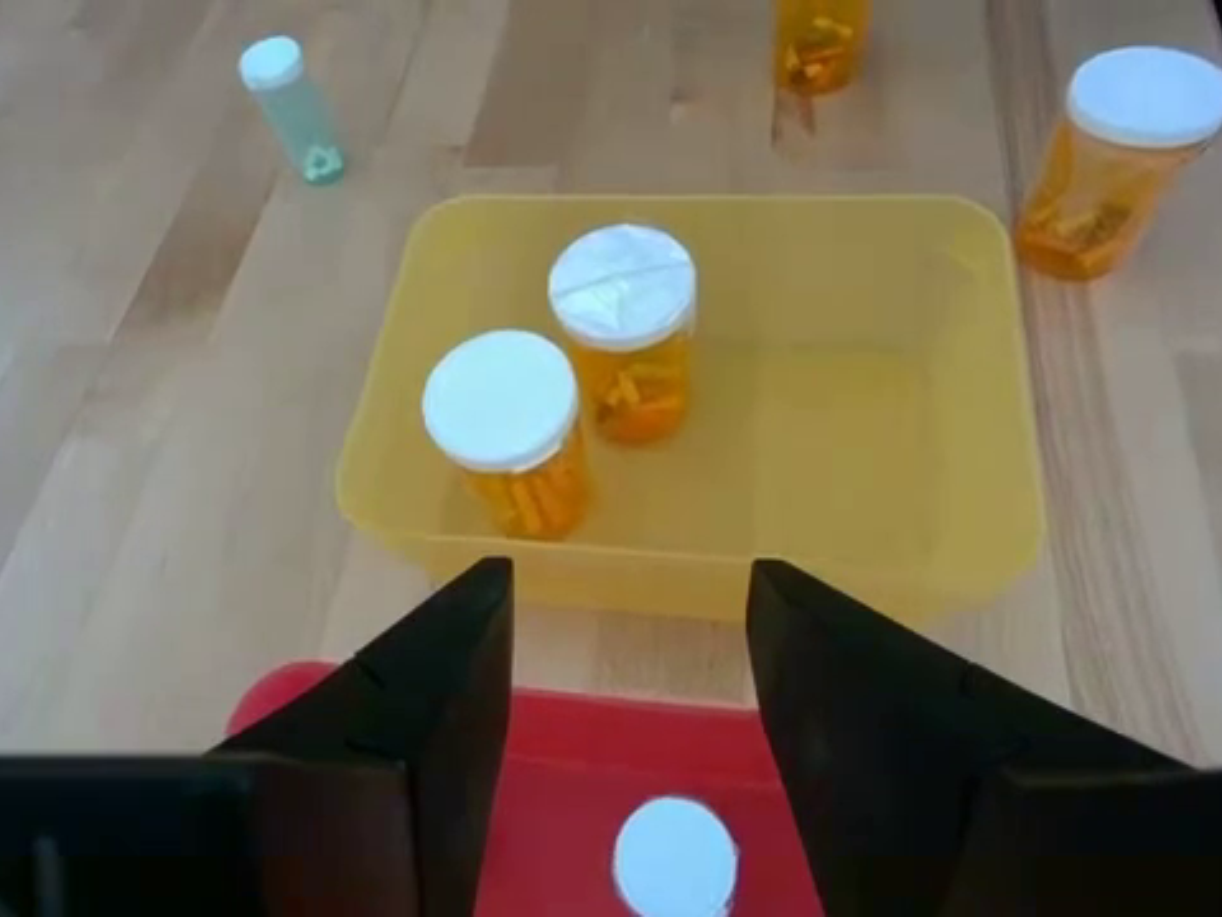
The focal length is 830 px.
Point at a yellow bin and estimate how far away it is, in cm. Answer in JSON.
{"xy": [843, 467], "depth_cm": 28.6}
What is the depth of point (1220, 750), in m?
0.229
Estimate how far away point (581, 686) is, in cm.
26.5
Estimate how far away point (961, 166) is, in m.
0.347
